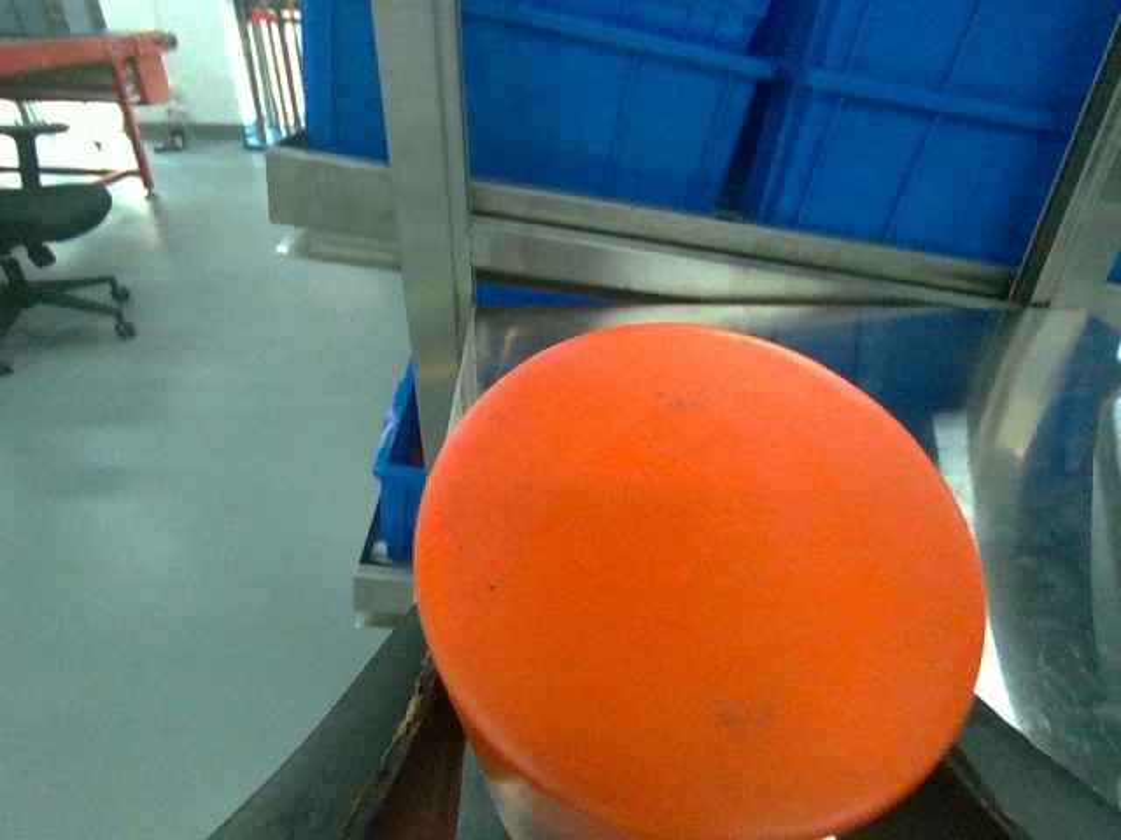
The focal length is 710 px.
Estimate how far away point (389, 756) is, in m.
0.064
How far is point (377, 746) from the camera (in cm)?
6.5
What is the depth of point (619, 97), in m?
0.718
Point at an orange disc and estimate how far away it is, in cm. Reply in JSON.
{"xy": [703, 599], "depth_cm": 6.1}
